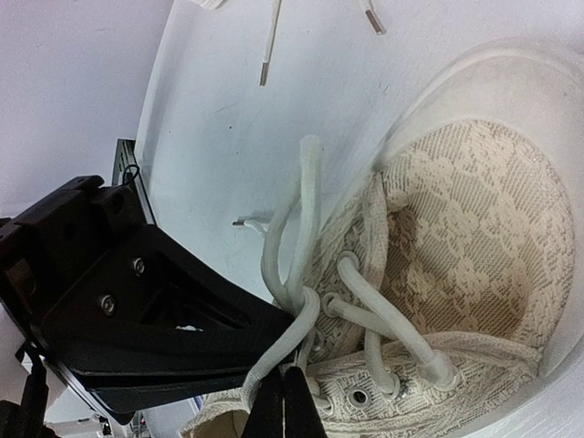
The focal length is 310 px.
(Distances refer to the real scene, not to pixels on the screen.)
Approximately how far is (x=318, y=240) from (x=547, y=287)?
7.3cm

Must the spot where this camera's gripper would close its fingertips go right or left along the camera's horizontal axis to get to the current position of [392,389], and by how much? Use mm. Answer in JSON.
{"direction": "right", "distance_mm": 29}

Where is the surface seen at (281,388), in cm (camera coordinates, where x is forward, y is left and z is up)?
(7.9, 0.1, -4.7)

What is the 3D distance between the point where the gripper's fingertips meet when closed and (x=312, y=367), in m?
0.01

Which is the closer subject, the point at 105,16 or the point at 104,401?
the point at 104,401

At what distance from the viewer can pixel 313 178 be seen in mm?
103

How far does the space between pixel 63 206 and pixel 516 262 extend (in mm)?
146

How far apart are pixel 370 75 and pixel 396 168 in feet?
0.28

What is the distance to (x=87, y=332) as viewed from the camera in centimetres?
8.0

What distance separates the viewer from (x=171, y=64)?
1.374ft

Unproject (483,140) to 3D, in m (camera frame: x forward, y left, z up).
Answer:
(0.062, -0.046, 0.018)

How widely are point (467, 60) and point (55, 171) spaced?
0.72 m

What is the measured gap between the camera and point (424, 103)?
75 mm

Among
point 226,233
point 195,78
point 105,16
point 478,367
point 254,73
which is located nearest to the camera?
point 478,367

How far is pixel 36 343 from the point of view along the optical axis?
0.09m

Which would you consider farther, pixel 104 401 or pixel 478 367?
pixel 104 401

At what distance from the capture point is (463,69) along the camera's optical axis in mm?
65

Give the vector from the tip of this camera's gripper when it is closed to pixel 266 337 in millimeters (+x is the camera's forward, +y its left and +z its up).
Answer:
(3, 8, 13)

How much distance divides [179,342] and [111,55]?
22.87 inches

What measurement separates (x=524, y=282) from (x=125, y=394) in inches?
5.18

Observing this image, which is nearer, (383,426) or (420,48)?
(383,426)

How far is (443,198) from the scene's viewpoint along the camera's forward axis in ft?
0.27

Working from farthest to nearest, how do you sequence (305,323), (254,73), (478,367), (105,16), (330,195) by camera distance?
1. (105,16)
2. (254,73)
3. (330,195)
4. (305,323)
5. (478,367)

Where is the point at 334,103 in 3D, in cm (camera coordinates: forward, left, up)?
(16.6, -2.7, 6.5)

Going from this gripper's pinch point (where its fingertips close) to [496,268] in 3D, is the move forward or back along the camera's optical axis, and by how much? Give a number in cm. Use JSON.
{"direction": "back", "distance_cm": 2.1}

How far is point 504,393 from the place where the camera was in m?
0.06

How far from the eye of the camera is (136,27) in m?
0.45
